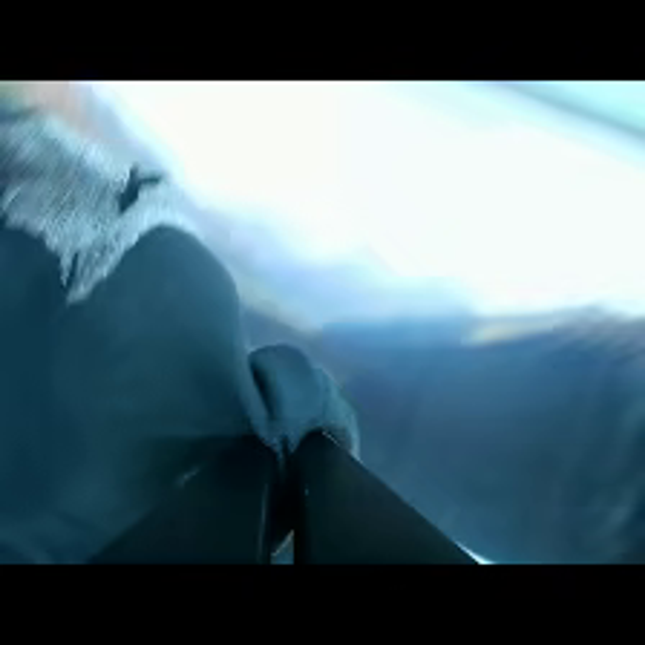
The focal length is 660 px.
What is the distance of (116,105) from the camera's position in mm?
847

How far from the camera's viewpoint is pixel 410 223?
30.33 inches

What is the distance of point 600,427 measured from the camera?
25.69 inches

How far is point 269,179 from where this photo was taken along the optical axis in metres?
0.796

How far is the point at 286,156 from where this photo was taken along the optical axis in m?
0.815

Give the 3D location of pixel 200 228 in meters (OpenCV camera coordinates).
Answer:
(-0.092, -0.148, 0.758)

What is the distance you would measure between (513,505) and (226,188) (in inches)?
18.65

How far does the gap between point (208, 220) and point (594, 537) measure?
0.515 metres

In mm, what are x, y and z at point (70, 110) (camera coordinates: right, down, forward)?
(-268, -316, 848)

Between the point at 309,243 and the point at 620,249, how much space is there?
355mm

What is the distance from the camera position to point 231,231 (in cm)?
75.8

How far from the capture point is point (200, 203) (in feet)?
2.552

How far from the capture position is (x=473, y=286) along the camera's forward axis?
72.9cm

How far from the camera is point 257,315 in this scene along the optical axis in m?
0.703

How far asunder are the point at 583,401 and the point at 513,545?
0.564 feet

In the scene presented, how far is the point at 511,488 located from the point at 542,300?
221 mm

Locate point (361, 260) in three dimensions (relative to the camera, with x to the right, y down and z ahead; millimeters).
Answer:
(92, -109, 743)

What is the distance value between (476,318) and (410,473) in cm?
19.6
